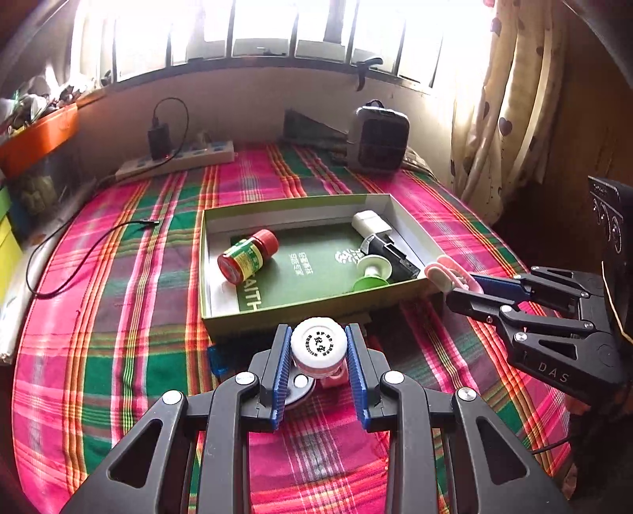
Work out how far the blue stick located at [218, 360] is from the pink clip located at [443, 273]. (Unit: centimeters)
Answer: 17.4
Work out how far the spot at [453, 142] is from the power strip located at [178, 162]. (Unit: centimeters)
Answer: 64.8
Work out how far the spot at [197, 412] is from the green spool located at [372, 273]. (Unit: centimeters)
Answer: 18.4
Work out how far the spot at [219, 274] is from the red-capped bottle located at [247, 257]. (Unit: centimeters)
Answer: 4.2
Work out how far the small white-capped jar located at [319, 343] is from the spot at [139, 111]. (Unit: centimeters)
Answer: 59.7
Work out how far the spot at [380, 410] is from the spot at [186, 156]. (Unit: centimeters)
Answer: 49.2
